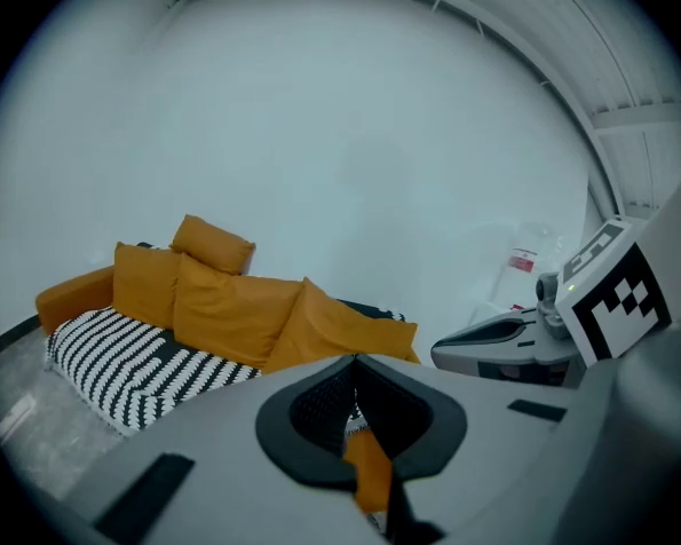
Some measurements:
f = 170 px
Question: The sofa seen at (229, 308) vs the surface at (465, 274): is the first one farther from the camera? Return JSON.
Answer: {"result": false}

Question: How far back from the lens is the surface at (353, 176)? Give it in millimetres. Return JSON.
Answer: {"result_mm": 627}

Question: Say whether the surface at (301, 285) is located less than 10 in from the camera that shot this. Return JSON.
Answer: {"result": false}

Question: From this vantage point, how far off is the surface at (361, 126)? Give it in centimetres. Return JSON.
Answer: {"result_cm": 56.4}

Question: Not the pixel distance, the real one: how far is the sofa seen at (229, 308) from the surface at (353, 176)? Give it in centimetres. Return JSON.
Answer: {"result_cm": 66.4}

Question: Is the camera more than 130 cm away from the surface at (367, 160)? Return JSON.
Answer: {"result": false}

